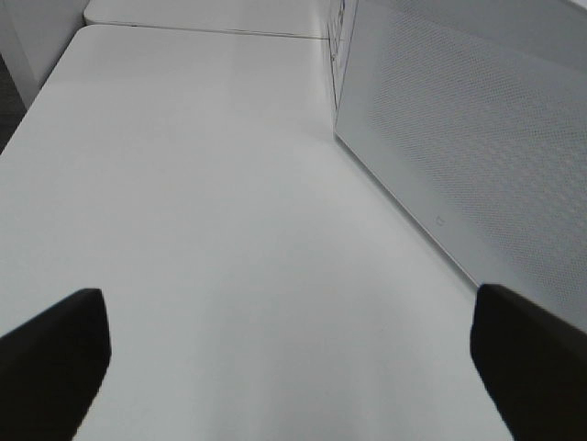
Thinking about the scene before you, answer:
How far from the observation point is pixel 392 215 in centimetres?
46.1

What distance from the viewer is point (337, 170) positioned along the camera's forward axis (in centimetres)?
50.2

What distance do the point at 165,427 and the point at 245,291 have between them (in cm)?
11.8

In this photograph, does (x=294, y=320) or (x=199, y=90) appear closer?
(x=294, y=320)

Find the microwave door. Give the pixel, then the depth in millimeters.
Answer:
(477, 156), 352 millimeters

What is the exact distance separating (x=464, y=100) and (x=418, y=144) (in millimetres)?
70

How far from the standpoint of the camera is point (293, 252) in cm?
42.1

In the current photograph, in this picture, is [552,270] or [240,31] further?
[240,31]

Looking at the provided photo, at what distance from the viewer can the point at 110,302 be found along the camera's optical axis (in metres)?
0.37

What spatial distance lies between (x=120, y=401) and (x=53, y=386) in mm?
257

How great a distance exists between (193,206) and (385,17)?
24.9 centimetres

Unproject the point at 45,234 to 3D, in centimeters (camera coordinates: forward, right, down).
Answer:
(41.4, -22.3, 3.1)

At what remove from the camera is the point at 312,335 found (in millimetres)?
364

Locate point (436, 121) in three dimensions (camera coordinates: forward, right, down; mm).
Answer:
(379, 120, -66)

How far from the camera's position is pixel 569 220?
29.8cm

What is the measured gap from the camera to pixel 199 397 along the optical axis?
1.068ft

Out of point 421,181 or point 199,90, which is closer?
point 421,181

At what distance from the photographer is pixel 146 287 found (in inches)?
15.12
